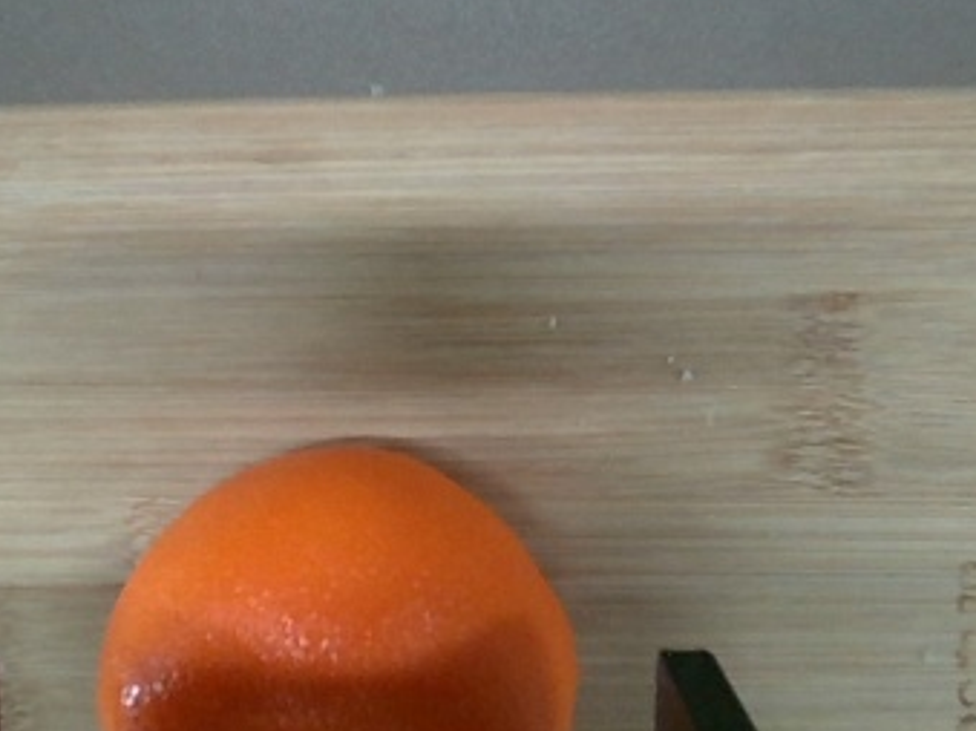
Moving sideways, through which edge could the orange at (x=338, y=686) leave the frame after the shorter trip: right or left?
left
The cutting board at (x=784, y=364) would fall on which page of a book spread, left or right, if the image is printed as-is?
right
